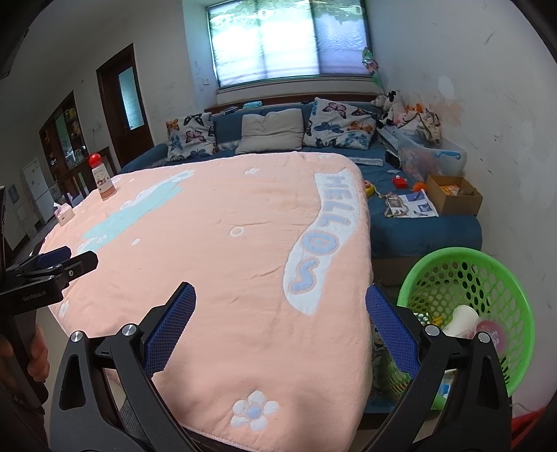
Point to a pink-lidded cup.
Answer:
[491,334]

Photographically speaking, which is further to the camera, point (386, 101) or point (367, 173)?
point (386, 101)

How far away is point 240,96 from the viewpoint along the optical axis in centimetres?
238.3

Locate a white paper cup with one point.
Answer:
[461,322]

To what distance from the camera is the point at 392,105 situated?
4.702ft

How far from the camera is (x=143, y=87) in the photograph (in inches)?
72.04

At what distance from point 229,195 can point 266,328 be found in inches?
13.36

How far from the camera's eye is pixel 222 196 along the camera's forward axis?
0.49 metres

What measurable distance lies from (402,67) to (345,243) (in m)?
1.96

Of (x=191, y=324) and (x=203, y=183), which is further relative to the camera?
(x=203, y=183)

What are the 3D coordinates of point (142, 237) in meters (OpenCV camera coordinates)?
(-0.300, 0.028, 0.397)

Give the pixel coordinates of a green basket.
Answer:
(487, 275)

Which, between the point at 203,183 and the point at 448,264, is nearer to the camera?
the point at 448,264

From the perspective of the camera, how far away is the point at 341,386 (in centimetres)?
15.4

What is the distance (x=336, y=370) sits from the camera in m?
0.17

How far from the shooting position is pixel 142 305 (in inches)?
9.85

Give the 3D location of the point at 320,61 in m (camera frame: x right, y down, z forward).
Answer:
(0.489, -2.019, 2.062)

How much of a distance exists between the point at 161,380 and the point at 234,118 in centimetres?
218.0

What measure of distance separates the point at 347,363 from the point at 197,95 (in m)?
2.61

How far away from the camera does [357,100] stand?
1905mm
